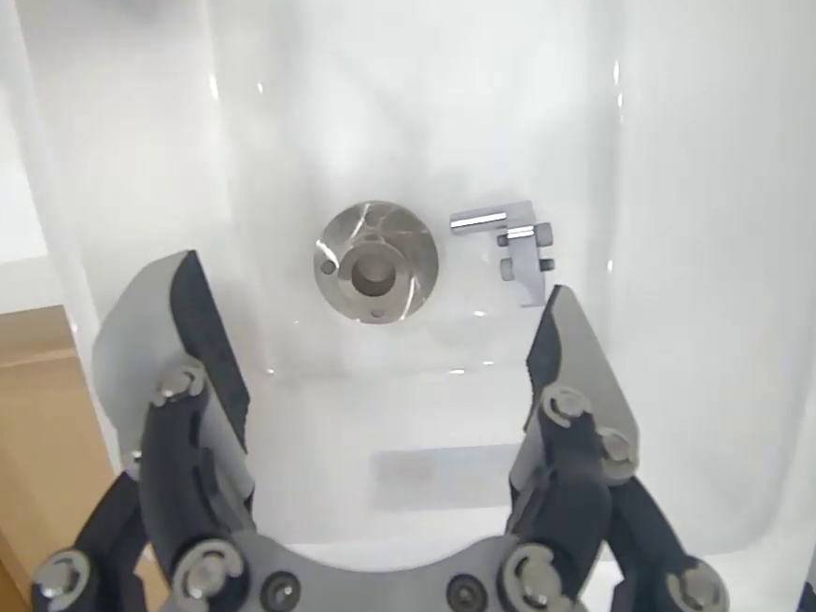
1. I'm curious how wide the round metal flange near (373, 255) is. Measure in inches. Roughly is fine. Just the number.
2
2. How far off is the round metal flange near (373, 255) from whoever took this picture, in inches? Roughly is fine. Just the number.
7
